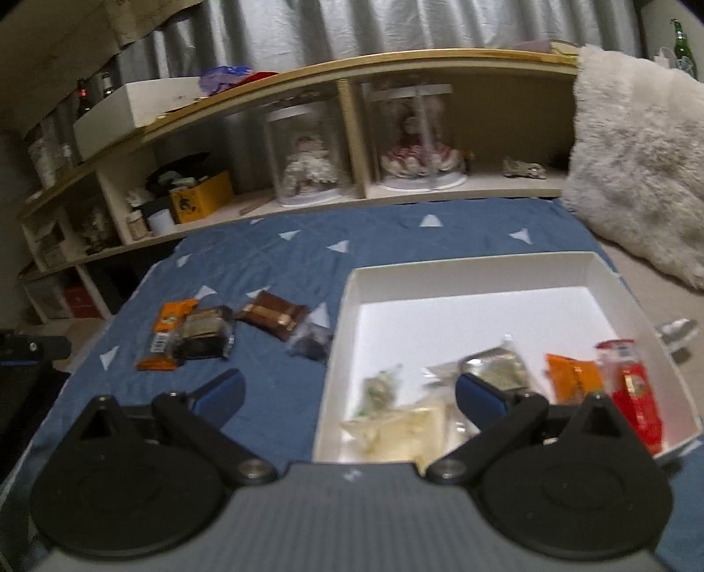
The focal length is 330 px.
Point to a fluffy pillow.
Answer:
(638, 154)

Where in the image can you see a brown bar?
[272, 315]

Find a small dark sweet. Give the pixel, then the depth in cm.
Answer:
(310,342), 34.7 cm

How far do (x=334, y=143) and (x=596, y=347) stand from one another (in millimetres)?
599

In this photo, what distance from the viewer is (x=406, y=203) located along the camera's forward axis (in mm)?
625

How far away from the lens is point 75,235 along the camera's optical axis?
90.2cm

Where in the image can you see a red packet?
(632, 387)

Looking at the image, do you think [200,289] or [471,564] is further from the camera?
[200,289]

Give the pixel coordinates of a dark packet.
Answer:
(206,333)

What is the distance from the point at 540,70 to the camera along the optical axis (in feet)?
1.41

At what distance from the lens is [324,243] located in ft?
1.74

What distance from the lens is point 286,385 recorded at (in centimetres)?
32.9

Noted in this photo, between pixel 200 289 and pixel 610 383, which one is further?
pixel 200 289

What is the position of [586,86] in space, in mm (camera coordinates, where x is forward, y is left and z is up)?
(375, -416, 376)

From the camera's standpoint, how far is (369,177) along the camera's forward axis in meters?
0.67

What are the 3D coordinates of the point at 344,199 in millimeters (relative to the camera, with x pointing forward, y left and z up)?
(658, 17, 205)

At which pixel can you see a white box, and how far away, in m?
(348, 317), 0.350 m

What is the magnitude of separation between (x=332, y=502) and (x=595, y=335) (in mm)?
369

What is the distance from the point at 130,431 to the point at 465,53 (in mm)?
648

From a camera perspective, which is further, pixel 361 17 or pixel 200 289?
pixel 361 17

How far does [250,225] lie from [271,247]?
0.459 ft

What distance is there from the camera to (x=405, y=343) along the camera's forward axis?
0.35 metres

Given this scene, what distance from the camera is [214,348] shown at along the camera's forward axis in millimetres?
367
